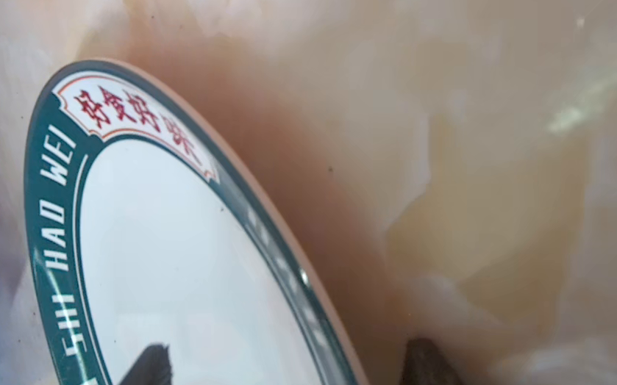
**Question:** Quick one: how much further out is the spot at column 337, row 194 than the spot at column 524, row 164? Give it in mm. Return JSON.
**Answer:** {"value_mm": 28}

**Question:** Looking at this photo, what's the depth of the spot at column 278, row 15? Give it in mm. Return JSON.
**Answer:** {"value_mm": 100}

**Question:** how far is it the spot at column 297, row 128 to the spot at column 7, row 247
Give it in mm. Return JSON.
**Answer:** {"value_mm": 275}

